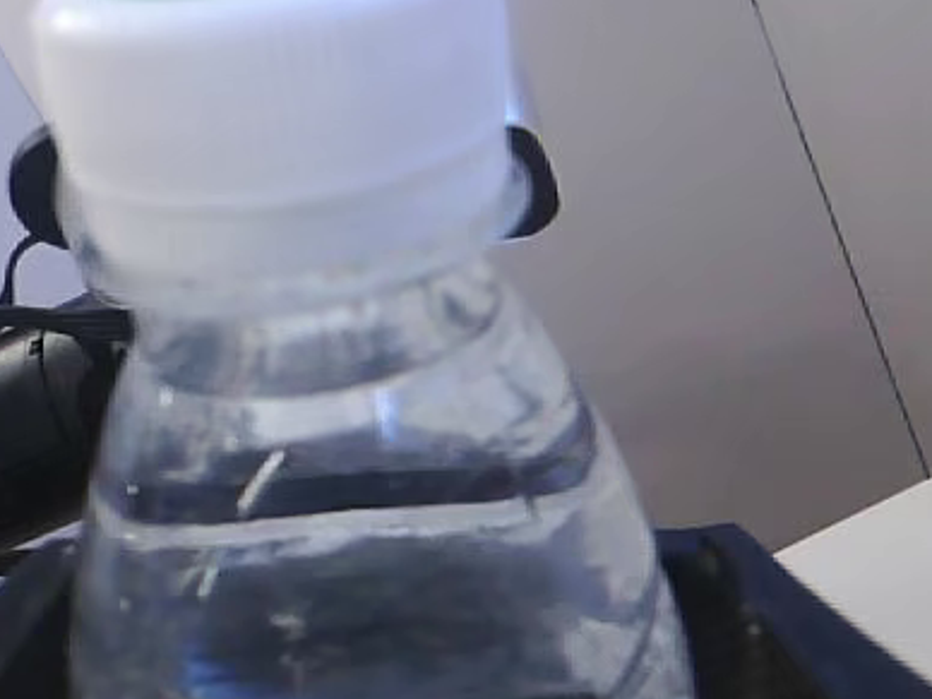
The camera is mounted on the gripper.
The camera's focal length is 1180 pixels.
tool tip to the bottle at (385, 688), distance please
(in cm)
About 2.5 centimetres straight-line.
